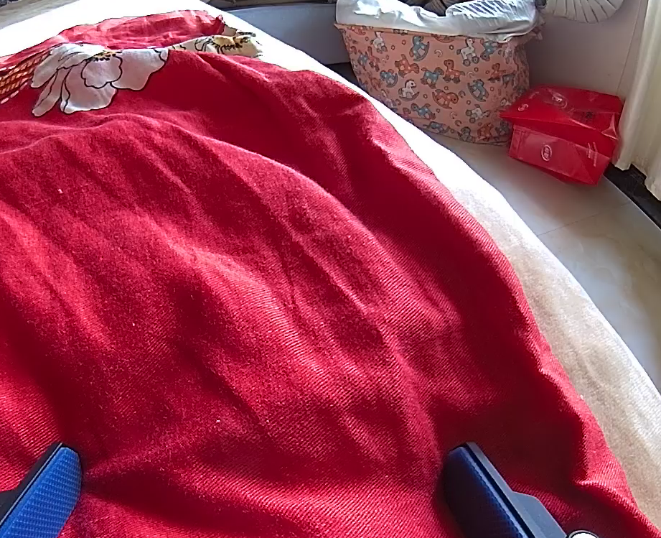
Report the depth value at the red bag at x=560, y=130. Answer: 98.4 centimetres
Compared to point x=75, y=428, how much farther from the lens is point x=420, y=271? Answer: 3.6 centimetres
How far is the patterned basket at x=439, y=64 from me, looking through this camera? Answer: 102.9 centimetres
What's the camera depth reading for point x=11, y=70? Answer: 22.8 centimetres
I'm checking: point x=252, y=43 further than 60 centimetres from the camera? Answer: no
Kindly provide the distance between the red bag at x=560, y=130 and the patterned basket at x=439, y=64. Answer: 34.3 centimetres
